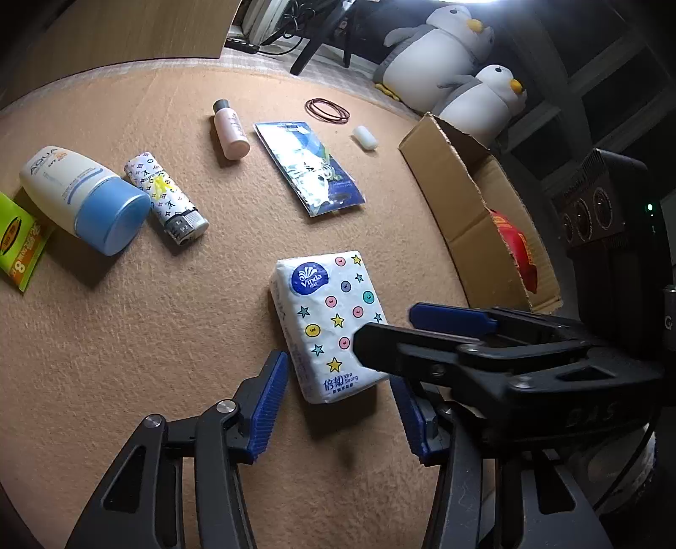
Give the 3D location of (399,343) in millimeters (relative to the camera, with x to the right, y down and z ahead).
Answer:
(22, 20, 93)

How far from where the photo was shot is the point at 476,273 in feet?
0.732

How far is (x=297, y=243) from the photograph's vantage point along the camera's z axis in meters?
0.168

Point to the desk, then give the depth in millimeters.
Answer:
(126, 338), 98 millimeters

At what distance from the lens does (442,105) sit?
1.132ft

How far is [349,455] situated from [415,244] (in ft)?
0.589

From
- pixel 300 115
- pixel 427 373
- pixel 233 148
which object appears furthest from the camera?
pixel 300 115

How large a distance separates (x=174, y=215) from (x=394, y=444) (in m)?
0.194

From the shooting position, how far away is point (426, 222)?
25.2 cm

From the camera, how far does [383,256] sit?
20.1 cm

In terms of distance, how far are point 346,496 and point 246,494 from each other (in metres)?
0.058

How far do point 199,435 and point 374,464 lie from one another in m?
0.117

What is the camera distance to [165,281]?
0.389 ft

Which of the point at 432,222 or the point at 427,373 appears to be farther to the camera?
the point at 432,222

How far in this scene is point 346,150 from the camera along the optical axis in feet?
0.778

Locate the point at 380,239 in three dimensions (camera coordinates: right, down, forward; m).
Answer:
(0.033, -0.040, 0.207)

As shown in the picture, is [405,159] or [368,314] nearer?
[368,314]

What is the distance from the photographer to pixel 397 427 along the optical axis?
0.151 metres
